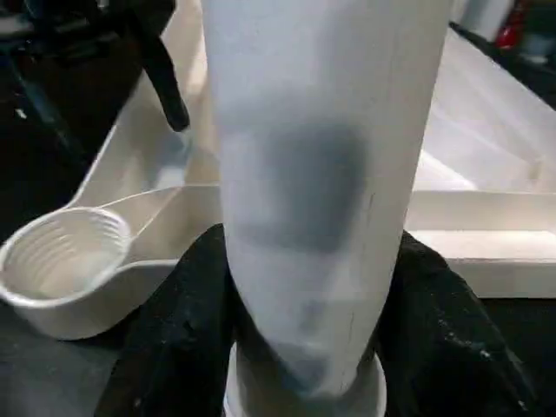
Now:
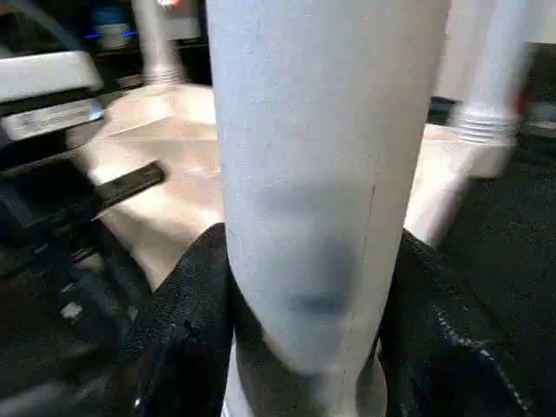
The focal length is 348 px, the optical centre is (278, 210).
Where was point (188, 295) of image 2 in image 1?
on the gripper
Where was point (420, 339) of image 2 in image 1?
on the gripper
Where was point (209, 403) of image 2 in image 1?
on the gripper
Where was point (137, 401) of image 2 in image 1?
on the gripper
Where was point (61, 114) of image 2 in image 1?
out of view
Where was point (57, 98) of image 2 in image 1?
out of view
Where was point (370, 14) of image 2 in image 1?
out of view
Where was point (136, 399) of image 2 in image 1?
on the gripper
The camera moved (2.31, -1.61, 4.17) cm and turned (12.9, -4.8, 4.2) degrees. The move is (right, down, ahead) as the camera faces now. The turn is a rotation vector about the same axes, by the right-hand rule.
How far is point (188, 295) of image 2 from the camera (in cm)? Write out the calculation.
Same point in image 1: it moves with the camera, so can't triangulate
Estimated depth ≈ 7.1 cm
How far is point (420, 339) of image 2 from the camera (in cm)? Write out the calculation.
Same point in image 1: it moves with the camera, so can't triangulate
Estimated depth ≈ 7.2 cm
